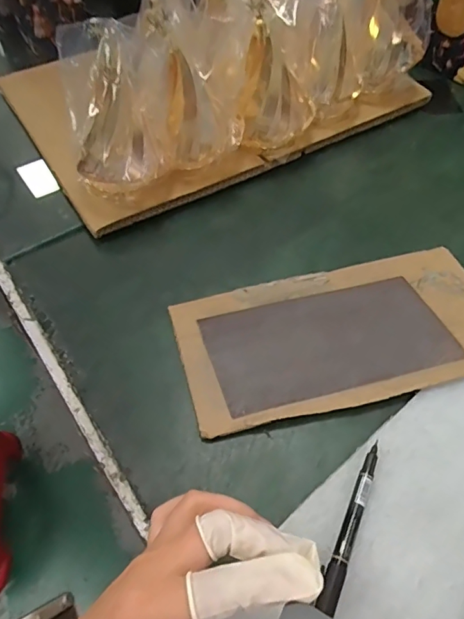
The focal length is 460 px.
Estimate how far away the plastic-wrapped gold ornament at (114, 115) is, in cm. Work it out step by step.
Edges: (93, 18), (125, 193)
True size ≈ 17.9 cm
Size in pixels = √((125 − 93)² + (193 − 18)²) = 178 px
Distance = focal length × true size / size in pixels = 460 × 17.9 / 178 = 46.3 cm
